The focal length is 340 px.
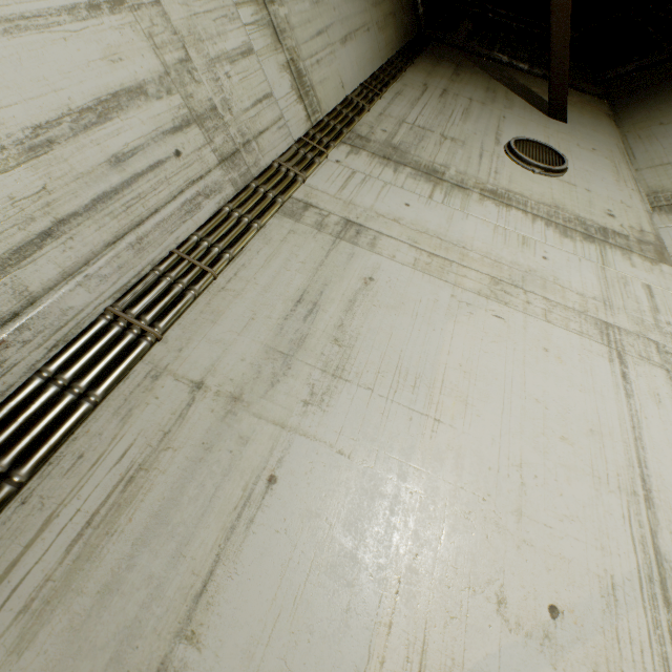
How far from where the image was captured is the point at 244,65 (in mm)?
2846

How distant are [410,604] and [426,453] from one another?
666mm

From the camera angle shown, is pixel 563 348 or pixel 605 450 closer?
pixel 605 450

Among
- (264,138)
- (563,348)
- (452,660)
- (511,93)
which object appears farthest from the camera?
(511,93)

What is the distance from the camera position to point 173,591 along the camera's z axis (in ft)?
4.30

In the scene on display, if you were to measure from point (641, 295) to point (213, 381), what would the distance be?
145 inches

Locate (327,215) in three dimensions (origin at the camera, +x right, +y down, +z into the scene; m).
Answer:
(-0.08, -1.03, 2.89)

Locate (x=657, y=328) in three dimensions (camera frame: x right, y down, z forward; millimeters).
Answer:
(2699, -66, 2818)

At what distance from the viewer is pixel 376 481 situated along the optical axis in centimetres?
169

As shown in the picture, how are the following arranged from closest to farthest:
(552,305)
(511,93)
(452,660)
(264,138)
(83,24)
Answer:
(452,660)
(83,24)
(552,305)
(264,138)
(511,93)

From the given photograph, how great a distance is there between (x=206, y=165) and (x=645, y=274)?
4103mm

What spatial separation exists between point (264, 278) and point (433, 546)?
1.85 m

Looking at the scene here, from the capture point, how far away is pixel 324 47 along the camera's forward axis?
12.9 ft

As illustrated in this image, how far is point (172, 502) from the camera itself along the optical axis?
1481mm

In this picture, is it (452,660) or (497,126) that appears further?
(497,126)

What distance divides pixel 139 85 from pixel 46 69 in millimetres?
507

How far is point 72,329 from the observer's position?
1.79 meters

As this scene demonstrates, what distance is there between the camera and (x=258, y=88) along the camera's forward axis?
2.99m

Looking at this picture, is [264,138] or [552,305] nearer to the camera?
[552,305]

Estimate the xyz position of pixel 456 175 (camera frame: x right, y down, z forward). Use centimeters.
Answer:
(134, -178, 374)

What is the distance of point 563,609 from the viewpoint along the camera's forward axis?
1.52 m

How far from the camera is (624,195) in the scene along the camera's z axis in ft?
13.9

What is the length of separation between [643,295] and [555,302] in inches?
40.4
